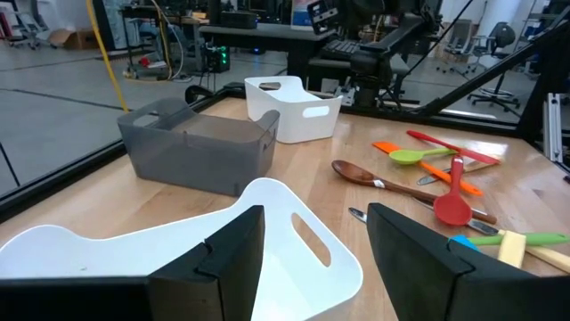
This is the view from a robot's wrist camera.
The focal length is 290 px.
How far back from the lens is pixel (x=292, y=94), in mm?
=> around 659 mm
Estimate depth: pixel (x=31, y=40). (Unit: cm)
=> around 449.8 cm
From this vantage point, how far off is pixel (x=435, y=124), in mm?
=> around 683 mm
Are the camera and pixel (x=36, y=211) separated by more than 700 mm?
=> no
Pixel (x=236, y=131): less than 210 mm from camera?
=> no
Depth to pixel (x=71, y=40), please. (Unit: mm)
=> around 4777 mm
